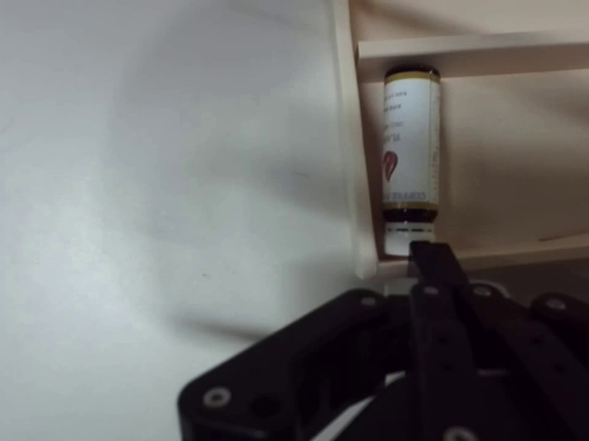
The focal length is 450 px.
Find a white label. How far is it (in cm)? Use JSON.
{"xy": [418, 122], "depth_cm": 19.1}
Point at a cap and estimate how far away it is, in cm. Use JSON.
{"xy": [399, 240], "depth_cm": 19.0}
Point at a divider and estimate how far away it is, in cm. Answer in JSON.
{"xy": [545, 51], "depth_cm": 20.3}
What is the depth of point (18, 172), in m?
0.190
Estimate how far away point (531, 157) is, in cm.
21.3
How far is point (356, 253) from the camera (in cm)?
19.2
